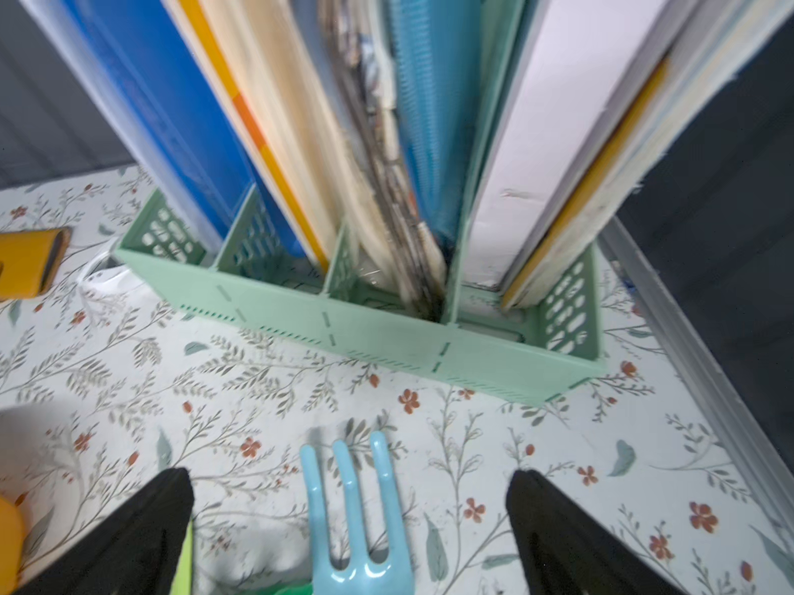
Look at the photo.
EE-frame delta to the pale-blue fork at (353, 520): left by 0 in; down by 6 in; forward by 3 in
